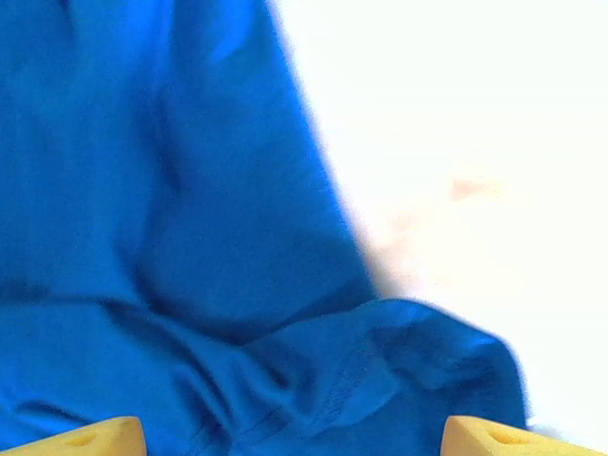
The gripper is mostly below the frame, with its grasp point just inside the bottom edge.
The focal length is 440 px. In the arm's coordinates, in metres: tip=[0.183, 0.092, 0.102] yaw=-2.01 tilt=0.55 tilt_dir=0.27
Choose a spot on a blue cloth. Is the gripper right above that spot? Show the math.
Blue cloth: pixel (148, 257)
Spot straight below the gripper: (358, 369)
Gap right in the picture ~ -0.106 m
Gap up in the picture ~ 0.038 m
Picture right, in the arm's axes = (cos(yaw), sin(yaw)) = (cos(-2.01), sin(-2.01)) = (-0.425, -0.905)
Picture up, in the arm's axes = (-sin(yaw), cos(yaw)) = (0.905, -0.425)
Move = gap right * picture right + gap up * picture up = -0.106 * (-0.425, -0.905) + 0.038 * (0.905, -0.425) = (0.079, 0.080) m
Target = tip + move = (0.183, 0.092) + (0.079, 0.080) = (0.262, 0.172) m
Length of the move = sqrt(0.079**2 + 0.080**2) = 0.112 m
Lined up (within 0.02 m)? 0.112 >= 0.02, so no
